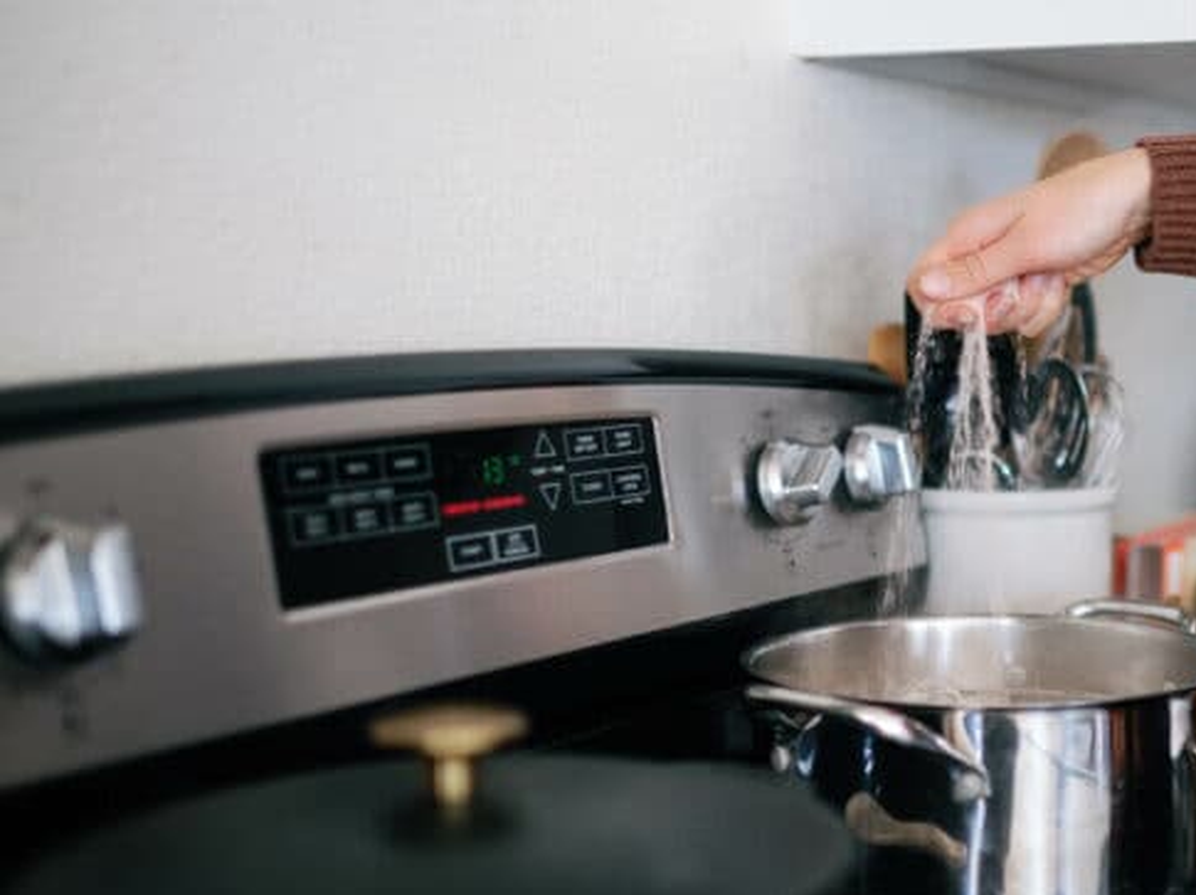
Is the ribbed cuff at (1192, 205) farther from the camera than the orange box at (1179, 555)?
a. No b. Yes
a
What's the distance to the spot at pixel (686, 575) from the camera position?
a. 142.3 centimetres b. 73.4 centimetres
a
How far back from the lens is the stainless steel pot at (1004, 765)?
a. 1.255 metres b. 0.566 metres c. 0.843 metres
a
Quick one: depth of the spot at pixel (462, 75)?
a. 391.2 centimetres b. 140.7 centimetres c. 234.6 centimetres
b
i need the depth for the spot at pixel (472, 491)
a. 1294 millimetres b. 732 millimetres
a
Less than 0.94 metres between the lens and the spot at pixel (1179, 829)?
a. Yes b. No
b
